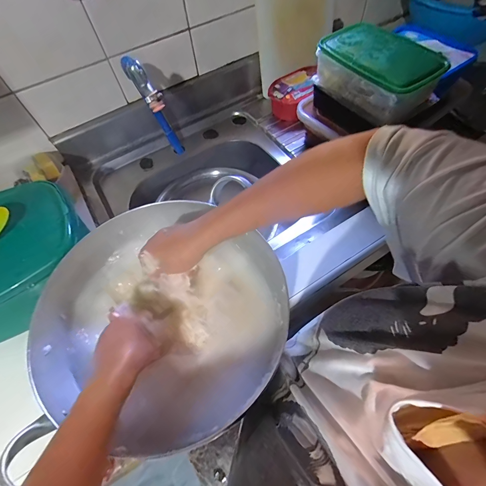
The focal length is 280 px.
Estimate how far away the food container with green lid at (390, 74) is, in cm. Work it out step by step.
Opposite edges: (325, 36), (424, 101)
Physical size ≈ 23.9 cm
Apparent size = √((424 − 325)² + (101 − 36)²) = 118 px
Depth = focal length × physical size ÷ apparent size = 280 × 23.9 ÷ 118 = 56.7 cm
